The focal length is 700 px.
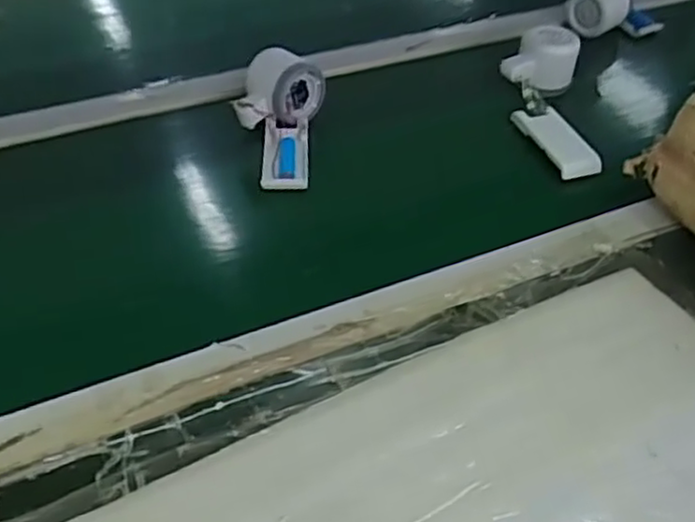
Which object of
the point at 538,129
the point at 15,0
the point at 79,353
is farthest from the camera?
the point at 15,0

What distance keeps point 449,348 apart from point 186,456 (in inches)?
7.02

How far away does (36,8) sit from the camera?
85.6 cm

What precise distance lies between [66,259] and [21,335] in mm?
76

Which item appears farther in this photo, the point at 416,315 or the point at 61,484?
the point at 416,315

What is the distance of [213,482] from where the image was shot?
15.52 inches

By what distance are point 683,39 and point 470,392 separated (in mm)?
1283

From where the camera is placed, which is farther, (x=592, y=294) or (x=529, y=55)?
(x=529, y=55)

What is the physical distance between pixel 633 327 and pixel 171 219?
396 mm

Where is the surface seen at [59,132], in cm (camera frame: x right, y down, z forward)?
(-26.7, -11.8, 67.0)

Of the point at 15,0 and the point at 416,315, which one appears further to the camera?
the point at 15,0

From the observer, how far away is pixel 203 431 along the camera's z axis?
0.426 meters

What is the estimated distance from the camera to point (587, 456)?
1.319 ft

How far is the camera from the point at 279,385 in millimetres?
442

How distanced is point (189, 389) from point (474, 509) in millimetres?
192

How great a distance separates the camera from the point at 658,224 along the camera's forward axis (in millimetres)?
568

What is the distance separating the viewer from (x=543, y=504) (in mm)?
383

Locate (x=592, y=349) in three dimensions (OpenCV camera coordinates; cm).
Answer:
(16.6, 6.0, 46.5)

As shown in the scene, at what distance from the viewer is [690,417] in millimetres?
421

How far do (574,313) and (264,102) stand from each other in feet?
1.121

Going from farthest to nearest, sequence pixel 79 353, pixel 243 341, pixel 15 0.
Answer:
1. pixel 15 0
2. pixel 79 353
3. pixel 243 341

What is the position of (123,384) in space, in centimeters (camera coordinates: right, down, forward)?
(-14.4, 8.0, 45.1)

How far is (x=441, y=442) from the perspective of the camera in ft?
1.349
